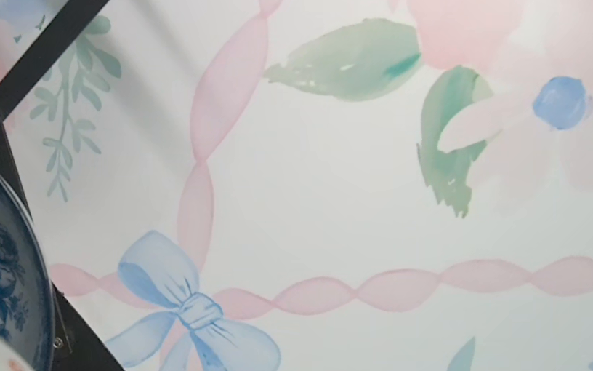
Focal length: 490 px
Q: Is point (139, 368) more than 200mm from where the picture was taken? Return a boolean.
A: True
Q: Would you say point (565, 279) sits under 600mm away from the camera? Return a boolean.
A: True
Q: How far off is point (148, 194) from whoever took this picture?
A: 348mm
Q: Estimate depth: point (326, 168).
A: 368mm
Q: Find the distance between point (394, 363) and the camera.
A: 403mm
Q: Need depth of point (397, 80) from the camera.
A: 365mm
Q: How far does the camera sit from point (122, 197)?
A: 345mm
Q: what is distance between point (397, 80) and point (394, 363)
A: 188mm
